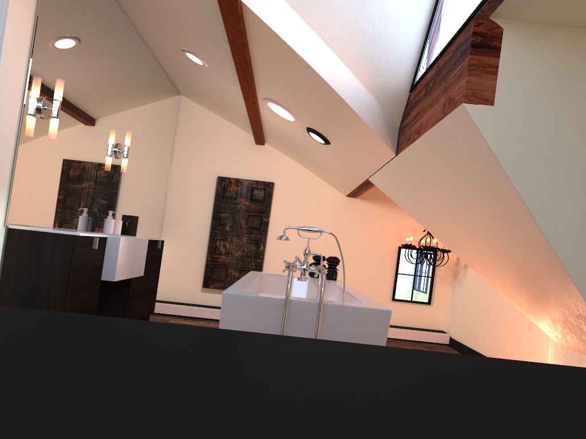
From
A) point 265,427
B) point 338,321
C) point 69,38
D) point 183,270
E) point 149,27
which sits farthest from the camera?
point 183,270

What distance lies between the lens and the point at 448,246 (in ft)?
10.8

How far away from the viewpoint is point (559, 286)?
2.17 m

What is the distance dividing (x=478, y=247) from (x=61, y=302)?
7.33ft

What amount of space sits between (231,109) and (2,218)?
299 cm

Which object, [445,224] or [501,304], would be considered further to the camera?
[501,304]

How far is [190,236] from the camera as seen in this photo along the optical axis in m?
5.80

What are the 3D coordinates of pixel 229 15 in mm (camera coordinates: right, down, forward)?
(-327, -1159, 2620)

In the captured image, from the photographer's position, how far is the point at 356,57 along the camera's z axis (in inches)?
115

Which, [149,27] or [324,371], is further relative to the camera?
[149,27]

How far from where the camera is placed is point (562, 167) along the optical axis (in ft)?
6.73

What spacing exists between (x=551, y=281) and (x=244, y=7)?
1.98m

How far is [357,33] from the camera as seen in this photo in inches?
112

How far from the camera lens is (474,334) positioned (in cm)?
500

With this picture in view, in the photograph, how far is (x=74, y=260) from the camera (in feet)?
8.46

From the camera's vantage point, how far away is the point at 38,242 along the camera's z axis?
2577 millimetres

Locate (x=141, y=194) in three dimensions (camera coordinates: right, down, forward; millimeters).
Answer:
(-1438, -435, 4818)

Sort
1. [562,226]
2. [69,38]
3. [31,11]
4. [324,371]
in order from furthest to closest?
1. [69,38]
2. [31,11]
3. [562,226]
4. [324,371]

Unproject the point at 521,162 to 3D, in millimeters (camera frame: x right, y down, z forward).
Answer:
(921, -314, 2048)

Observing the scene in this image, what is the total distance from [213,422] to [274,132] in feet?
15.9

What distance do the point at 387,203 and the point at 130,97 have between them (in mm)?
3051

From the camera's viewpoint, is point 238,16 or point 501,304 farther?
point 501,304

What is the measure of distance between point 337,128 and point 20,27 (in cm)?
199
